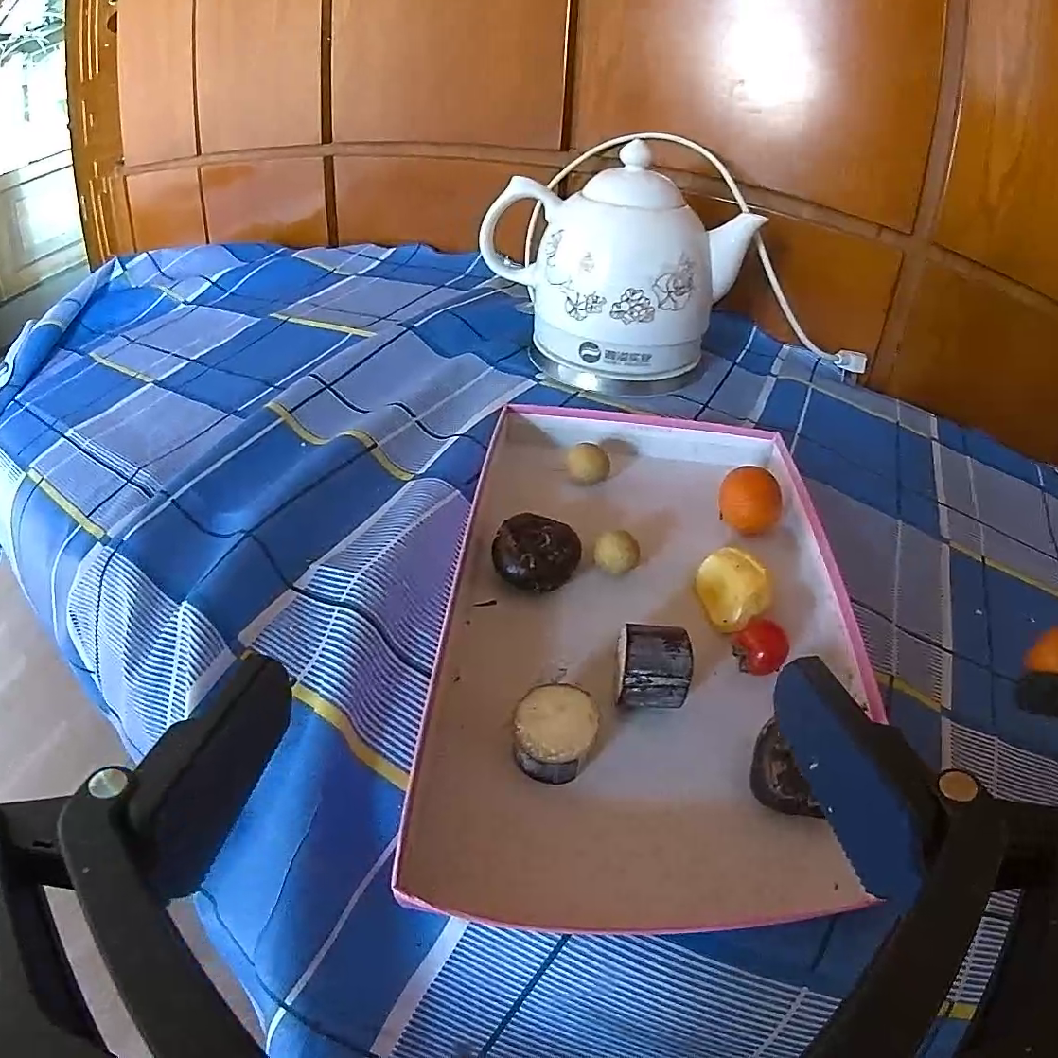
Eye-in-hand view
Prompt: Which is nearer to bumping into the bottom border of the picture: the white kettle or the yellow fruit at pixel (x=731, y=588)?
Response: the yellow fruit

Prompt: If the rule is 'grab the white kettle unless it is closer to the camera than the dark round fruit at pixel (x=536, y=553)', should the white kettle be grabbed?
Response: yes

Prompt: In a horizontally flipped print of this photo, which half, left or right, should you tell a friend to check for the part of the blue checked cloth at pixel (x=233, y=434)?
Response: right

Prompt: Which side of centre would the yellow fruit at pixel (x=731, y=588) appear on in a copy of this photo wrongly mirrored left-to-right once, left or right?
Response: left

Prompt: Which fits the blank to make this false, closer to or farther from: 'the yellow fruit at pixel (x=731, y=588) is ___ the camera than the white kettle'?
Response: farther from

